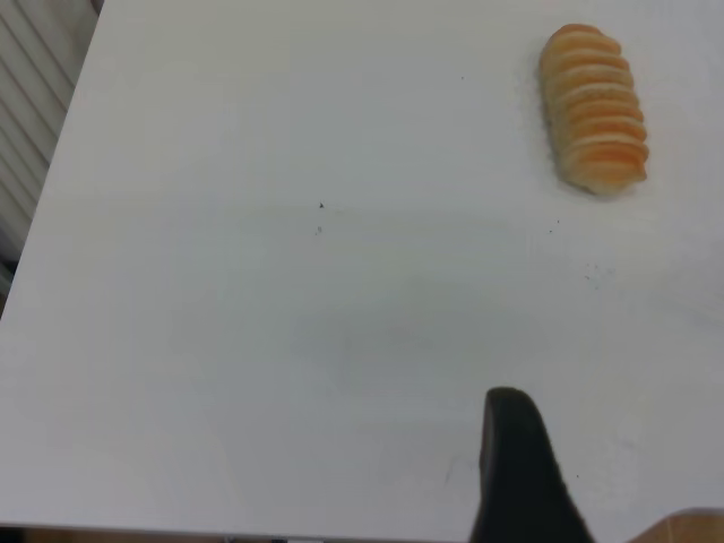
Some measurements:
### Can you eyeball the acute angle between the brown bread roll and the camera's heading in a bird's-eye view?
About 2 deg

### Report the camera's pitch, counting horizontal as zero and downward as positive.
About 61 deg

